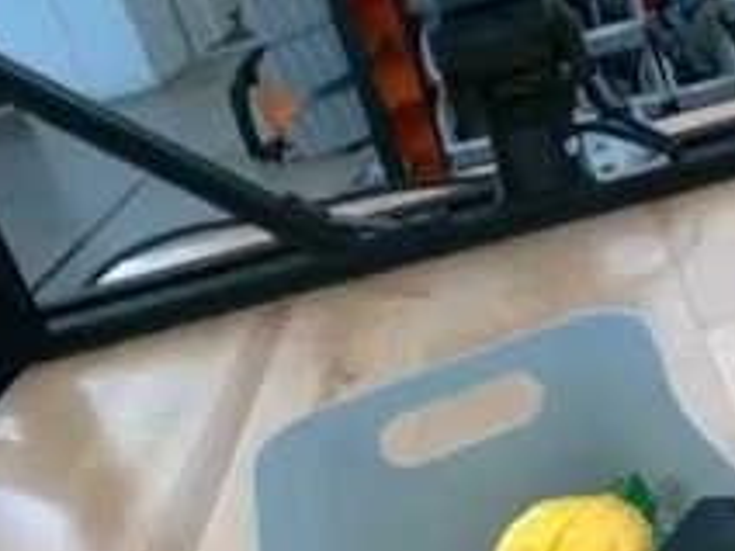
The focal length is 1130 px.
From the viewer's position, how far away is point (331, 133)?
276.5cm

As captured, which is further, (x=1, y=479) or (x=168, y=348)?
(x=168, y=348)

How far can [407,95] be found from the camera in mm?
2460

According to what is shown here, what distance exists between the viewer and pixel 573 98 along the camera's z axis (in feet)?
2.339

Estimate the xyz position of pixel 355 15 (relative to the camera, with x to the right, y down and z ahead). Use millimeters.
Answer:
(-10, -534, 2422)

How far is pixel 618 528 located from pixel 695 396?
5.20 inches

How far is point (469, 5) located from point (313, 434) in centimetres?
35.9

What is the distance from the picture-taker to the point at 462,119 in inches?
28.64

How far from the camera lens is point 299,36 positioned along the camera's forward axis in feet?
8.758

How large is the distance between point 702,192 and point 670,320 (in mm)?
183

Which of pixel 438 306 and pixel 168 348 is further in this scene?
pixel 168 348

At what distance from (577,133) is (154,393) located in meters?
0.304

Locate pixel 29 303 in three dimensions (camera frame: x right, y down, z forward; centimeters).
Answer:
(-20.5, 1.9, 77.2)

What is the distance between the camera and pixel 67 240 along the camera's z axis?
3.620 metres

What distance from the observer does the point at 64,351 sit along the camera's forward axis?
77.4 cm

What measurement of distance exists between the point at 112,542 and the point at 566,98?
1.244ft

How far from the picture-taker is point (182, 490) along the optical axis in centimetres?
54.5

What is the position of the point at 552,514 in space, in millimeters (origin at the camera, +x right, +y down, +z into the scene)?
(60, 77, 358)

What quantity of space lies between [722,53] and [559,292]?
1593 mm

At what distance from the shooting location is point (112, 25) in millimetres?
5095
